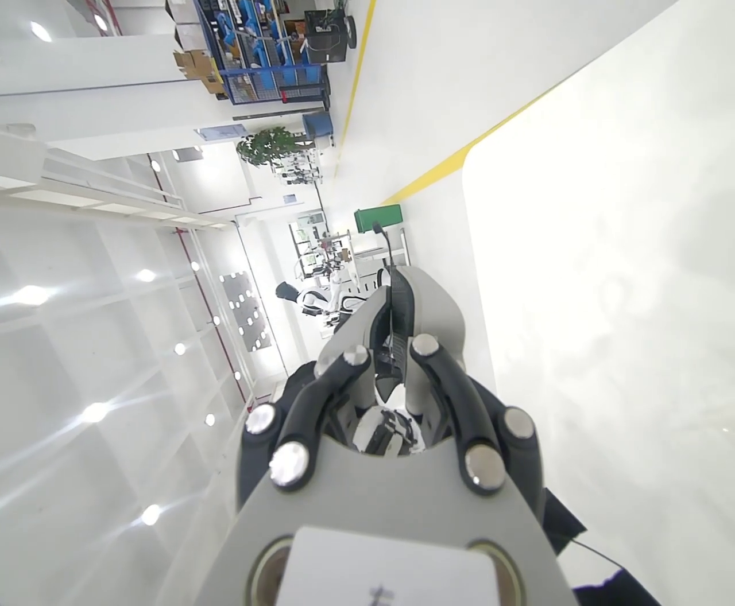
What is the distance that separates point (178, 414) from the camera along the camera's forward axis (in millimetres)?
4954

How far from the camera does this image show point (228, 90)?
4.050m

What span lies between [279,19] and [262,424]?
4437mm

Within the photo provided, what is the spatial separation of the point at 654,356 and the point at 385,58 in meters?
2.785

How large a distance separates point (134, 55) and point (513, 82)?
19.178 ft

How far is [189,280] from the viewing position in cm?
621.5

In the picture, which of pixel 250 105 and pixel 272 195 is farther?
pixel 272 195

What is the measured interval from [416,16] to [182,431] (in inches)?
273.97

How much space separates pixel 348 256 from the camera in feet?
9.410

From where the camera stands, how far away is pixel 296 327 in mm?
7315

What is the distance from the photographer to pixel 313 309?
2.831 meters

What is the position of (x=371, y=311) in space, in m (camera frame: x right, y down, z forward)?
(-0.008, 0.012, 0.111)

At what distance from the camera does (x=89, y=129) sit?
3895mm

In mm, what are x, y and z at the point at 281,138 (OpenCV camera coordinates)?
(-2098, -2821, 4966)

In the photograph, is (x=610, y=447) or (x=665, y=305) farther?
(x=610, y=447)

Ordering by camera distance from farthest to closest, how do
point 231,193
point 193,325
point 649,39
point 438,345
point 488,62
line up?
1. point 231,193
2. point 193,325
3. point 488,62
4. point 649,39
5. point 438,345

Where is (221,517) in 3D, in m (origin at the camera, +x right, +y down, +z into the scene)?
(-3.377, 4.703, 5.145)

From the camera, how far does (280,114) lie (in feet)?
15.081

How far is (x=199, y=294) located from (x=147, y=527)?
4441 mm

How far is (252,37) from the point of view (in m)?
3.740

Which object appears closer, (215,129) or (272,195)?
(215,129)

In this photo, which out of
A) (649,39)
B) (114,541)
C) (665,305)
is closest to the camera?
(649,39)

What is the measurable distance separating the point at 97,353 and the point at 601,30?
6264 millimetres
